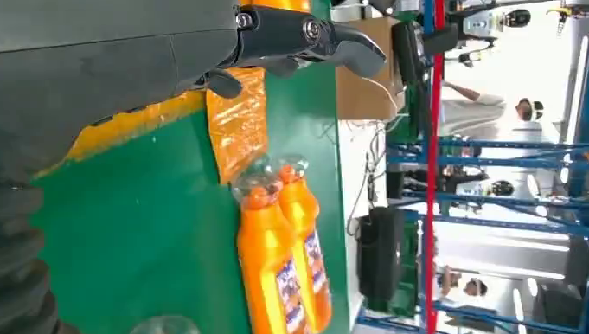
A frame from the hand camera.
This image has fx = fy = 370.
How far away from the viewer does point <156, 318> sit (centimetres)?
35.6 centimetres
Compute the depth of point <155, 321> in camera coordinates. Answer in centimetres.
35.2 centimetres
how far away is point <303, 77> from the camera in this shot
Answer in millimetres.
647 millimetres
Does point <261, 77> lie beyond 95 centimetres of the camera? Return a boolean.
False
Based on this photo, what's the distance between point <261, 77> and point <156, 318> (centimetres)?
31.2 centimetres
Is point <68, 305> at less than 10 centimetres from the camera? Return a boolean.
False
